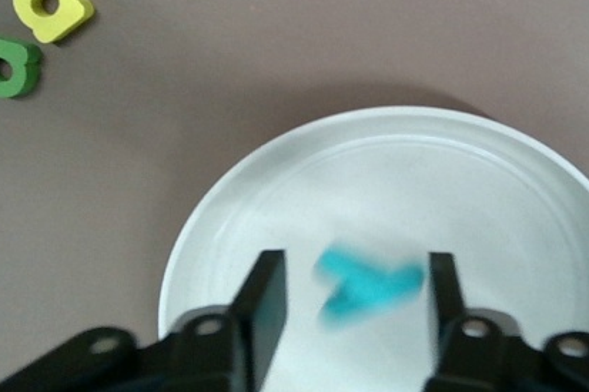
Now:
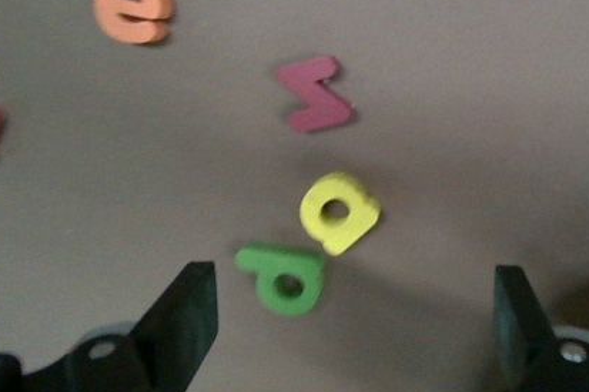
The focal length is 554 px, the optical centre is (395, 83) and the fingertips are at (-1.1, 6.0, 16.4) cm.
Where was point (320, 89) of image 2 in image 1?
out of view
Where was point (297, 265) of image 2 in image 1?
[7, 49]
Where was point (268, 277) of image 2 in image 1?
out of view
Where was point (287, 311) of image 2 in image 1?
out of view
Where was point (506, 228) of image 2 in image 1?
[207, 38]
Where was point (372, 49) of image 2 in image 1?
out of view
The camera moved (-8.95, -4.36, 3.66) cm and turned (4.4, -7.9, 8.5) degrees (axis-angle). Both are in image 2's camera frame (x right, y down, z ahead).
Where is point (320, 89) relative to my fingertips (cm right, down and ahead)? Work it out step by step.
In image 1: out of view, so can't triangulate
Estimated depth ≈ 19.5 cm
Right of the camera = (x − centre x) × depth / focal length = (320 − 395) × 19.5 / 554 = -2.6 cm
Down from the camera = (y − centre y) × depth / focal length = (89 − 83) × 19.5 / 554 = 0.2 cm
Offset = (right, down, depth) − fingertips = (-2.6, 0.2, 19.5) − (-1.1, 6.0, 16.4) = (-1.5, -5.8, 3.1) cm
If I closed now, would that point be between the fingertips? no
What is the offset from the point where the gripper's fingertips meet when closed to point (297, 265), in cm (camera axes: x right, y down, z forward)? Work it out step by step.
In image 1: (7, 49)
Lens distortion: small
Without the rotation = (7, 49) rotated by (-4.4, 7.9, -8.5) degrees = (113, 140)
Parallax in x = 113 − 297 = -184 px
Pixels from centre = 113 − 395 = -282 px
Depth = (focal length × move right − pixels from centre × move ahead) / parallax = (554 × (-8.95) − (-282) × 3.66) / (-184) = (-4958.3 − (-1032.12)) / (-184) = -3926.18 / (-184) = 21.3 cm
Right of the camera = (x − centre x) × depth / focal length = (297 − 395) × 21.3 / 554 = -3.8 cm
Down from the camera = (y − centre y) × depth / focal length = (265 − 83) × 21.3 / 554 = 7.0 cm
Offset = (right, down, depth) − fingertips = (-3.8, 7.0, 21.3) − (-1.1, 6.0, 16.4) = (-2.7, 1.0, 4.9) cm
If I closed now, would that point be between the fingertips? no
